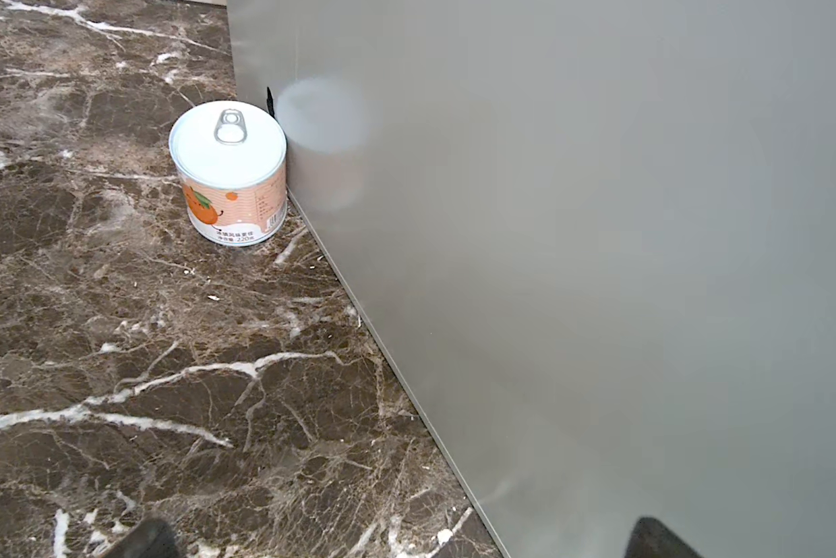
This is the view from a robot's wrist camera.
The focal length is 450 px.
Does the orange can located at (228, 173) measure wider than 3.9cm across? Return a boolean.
True

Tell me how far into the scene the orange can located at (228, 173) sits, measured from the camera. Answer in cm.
Roughly 30.0cm

